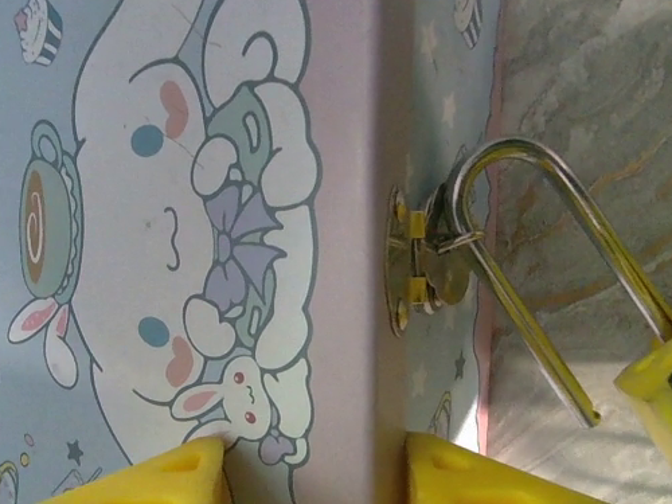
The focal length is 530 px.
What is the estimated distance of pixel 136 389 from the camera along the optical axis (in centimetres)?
10.1

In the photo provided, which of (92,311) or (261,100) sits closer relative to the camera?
(261,100)

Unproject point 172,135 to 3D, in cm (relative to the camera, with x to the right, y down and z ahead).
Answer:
(-2.9, -2.1, 9.2)

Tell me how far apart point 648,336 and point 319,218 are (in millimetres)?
86

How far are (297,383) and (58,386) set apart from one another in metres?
0.065

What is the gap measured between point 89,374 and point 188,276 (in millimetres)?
37

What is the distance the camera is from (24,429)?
12.2 centimetres

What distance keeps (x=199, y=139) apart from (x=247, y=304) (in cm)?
2.9

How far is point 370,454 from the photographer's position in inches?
3.06

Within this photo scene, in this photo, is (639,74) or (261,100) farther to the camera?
(639,74)

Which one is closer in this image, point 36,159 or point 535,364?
point 36,159

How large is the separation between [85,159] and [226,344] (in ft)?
0.162

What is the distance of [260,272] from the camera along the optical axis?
0.085 meters

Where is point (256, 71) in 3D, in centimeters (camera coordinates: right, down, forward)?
(-1.3, -2.8, 8.3)

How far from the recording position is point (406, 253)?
0.086 meters

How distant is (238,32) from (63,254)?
6.1 cm

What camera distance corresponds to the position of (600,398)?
0.412ft

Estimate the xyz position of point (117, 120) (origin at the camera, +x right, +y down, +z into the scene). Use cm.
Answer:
(-4.2, -2.5, 9.9)

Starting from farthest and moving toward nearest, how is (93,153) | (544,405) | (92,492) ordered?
1. (544,405)
2. (93,153)
3. (92,492)

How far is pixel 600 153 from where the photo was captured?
123 mm

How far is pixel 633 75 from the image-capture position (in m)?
0.118

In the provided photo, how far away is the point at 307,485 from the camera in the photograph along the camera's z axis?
0.082 meters

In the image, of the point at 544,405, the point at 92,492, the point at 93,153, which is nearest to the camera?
the point at 92,492
